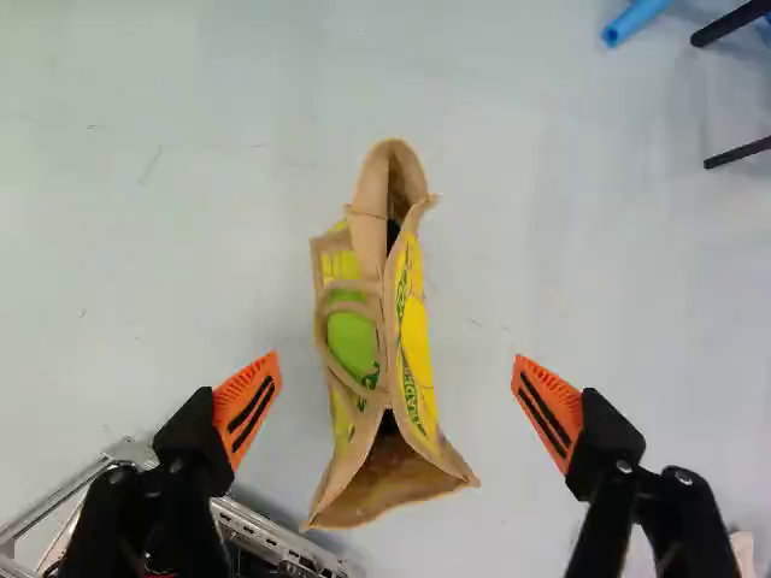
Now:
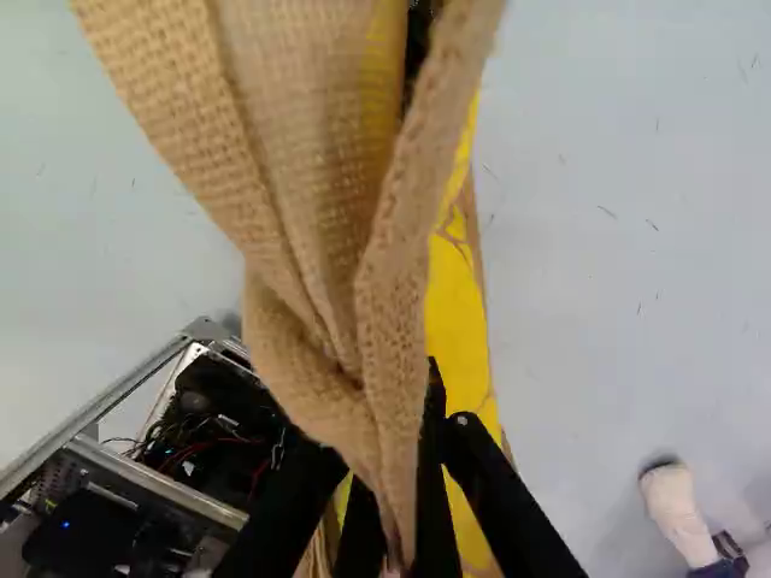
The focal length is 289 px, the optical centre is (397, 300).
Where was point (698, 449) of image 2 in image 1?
hidden
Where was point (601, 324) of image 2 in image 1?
[492, 406]
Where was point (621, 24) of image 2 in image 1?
[453, 213]
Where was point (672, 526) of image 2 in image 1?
out of view
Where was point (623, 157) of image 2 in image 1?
[473, 285]
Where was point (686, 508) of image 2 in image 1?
out of view
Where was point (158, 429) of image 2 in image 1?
[59, 567]
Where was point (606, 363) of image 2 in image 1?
[506, 441]
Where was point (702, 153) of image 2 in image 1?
[522, 280]
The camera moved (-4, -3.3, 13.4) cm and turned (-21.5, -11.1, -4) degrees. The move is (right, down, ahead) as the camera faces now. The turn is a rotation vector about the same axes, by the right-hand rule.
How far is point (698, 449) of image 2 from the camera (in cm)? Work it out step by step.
In image 1: hidden, so can't triangulate
Depth ≈ 70.0 cm
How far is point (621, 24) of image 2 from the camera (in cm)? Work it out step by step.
In image 1: (453, 213)
Lens distortion: too large to triangulate
Depth ≈ 37.8 cm
